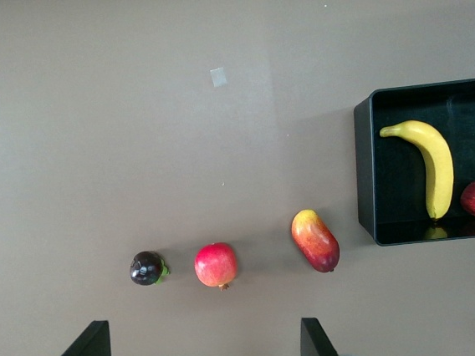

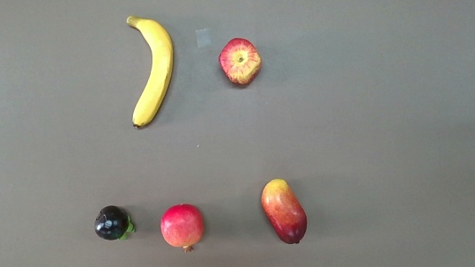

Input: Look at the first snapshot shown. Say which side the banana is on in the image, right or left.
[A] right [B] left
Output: [A] right
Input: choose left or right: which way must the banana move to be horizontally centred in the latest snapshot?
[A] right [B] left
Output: [A] right
